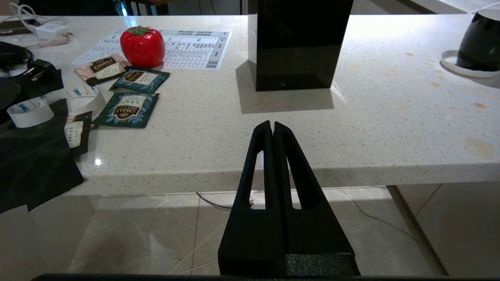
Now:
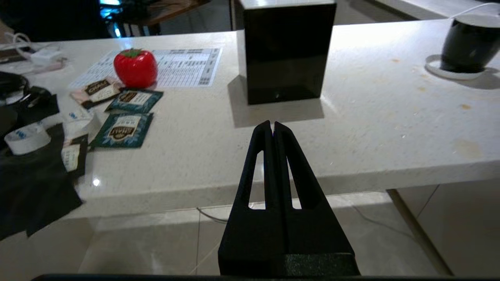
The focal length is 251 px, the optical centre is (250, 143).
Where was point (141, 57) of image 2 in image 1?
[149, 36]
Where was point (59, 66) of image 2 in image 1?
[64, 41]
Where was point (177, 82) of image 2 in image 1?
[184, 63]
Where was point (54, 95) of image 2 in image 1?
[59, 70]
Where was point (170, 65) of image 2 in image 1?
[178, 46]
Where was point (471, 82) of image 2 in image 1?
[487, 81]
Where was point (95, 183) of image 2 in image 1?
[97, 161]
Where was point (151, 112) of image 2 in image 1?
[157, 93]
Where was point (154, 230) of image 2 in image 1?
[153, 212]
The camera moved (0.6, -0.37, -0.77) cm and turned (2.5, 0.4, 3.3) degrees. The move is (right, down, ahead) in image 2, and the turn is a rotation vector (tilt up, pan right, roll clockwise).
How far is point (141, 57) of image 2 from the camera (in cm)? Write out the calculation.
Match in image 1: (149, 36)
Lens distortion: small
With the camera's turn undone = (149, 36) rotated by (-2.5, -0.4, -3.3) degrees = (143, 54)
Shift in y = 54 − 57 = -3 px, too small to triangulate
Depth by eye ≈ 47.8 cm
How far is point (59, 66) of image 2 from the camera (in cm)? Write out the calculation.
Match in image 1: (64, 41)
Lens distortion: small
With the camera's turn undone = (64, 41) rotated by (-2.5, -0.4, -3.3) degrees = (59, 64)
Shift in y = 64 − 66 = -2 px, too small to triangulate
Depth by eye ≈ 59.8 cm
